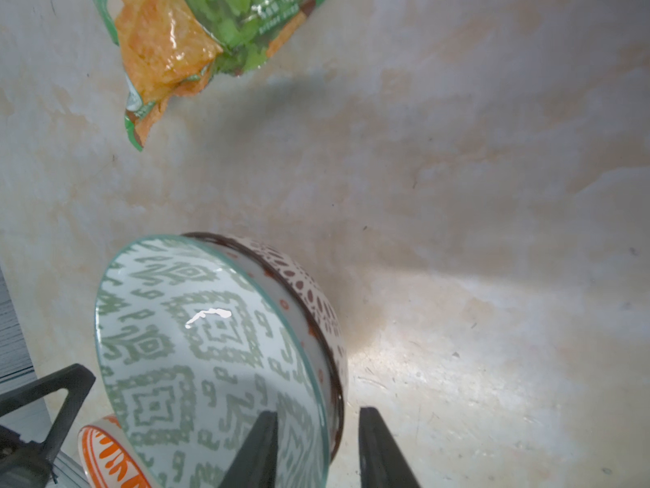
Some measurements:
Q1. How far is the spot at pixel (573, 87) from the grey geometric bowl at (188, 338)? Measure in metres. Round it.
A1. Best guess: 0.18 m.

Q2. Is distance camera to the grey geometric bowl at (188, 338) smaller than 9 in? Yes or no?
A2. Yes.

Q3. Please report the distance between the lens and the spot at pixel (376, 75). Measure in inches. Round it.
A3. 5 in, roughly.

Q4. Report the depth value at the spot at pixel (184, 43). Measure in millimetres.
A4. 116 mm from the camera.

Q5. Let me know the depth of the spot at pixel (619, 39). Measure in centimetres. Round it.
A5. That's 9 cm.

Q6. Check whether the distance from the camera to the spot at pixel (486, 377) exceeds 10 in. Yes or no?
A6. No.

